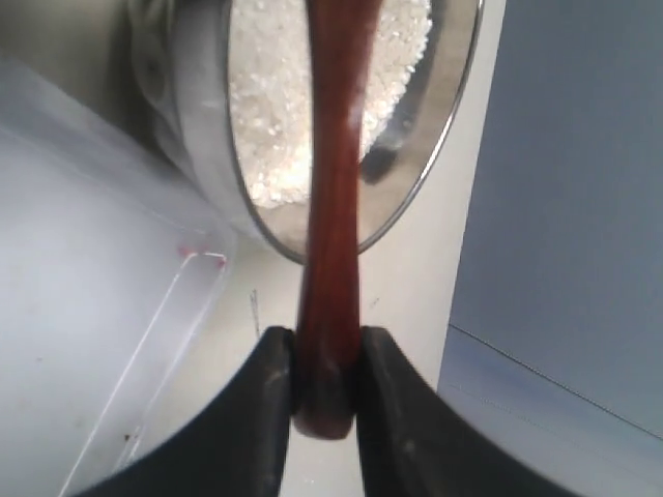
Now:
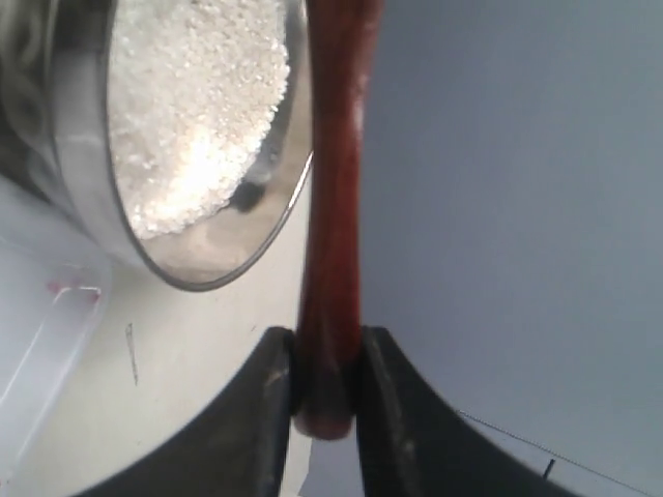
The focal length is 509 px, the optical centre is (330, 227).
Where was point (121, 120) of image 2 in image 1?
[246, 81]
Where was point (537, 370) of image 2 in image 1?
out of view
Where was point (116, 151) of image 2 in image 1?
[240, 115]
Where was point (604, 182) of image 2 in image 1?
out of view
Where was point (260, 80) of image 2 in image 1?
[397, 37]
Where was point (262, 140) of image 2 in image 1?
[395, 104]
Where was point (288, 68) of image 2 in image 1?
[430, 22]
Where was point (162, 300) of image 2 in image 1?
[284, 269]
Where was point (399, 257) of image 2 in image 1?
[535, 236]
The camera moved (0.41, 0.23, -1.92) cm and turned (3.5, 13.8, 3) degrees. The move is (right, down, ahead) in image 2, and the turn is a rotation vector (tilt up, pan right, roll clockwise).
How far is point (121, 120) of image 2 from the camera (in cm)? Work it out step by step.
In image 1: (246, 81)
Lens distortion: small
With the camera's turn undone = (246, 81) rotated by (-3.5, -13.8, -3) degrees = (107, 113)
Parallax in x = 107 - 121 = -14 px
Pixels from centre = 107 - 330 = -223 px
Depth = (focal length * move right - pixels from centre * move ahead) / parallax = (509 * 0.41 - (-223) * (-1.92)) / (-14) = (208.69 - 428.16) / (-14) = -219.47 / (-14) = 15.7 cm
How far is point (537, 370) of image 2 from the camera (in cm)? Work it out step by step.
In image 1: out of view, so can't triangulate
Depth: about 89.3 cm
